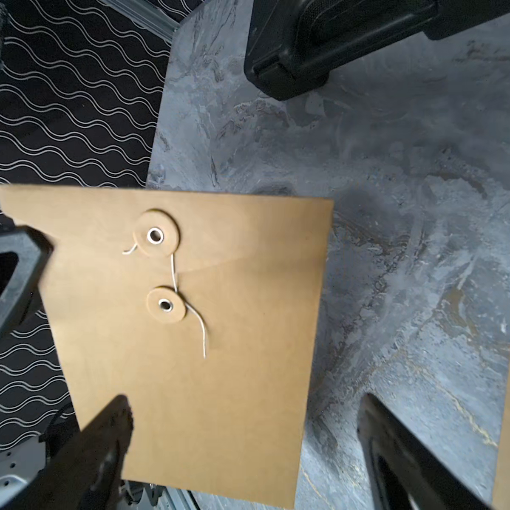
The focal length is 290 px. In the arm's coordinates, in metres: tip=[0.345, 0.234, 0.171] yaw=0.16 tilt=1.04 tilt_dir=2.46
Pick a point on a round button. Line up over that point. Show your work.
Round button: at (165, 303)
Going straight down, the gripper lands at: (420, 367)
Error right in the picture ≈ -0.079 m
Error up in the picture ≈ 0.037 m
Picture right, in the arm's axes = (cos(yaw), sin(yaw)) = (cos(0.16), sin(0.16)) = (0.987, 0.159)
Picture up, in the arm's axes = (-sin(yaw), cos(yaw)) = (-0.159, 0.987)
Move = error right × picture right + error up × picture up = -0.079 × (0.987, 0.159) + 0.037 × (-0.159, 0.987) = (-0.084, 0.024) m
New position = tip + move = (0.345, 0.234) + (-0.084, 0.024) = (0.261, 0.258) m
Distance to move = √((-0.084)² + 0.024²) = 0.087 m
Lined up before moving (within 0.02 m)? 0.087 ≥ 0.02, so no
